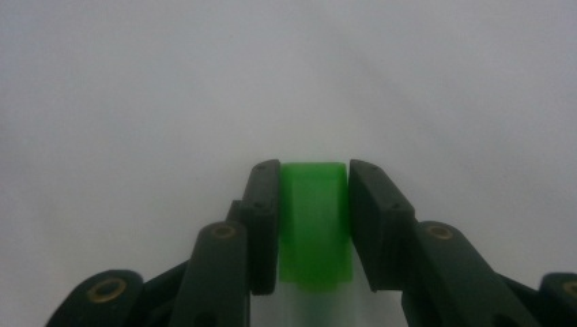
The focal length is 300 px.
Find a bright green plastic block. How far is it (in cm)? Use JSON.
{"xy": [315, 235], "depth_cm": 8.8}
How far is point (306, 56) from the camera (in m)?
0.130
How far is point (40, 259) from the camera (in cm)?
11.2
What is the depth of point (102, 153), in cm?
12.1
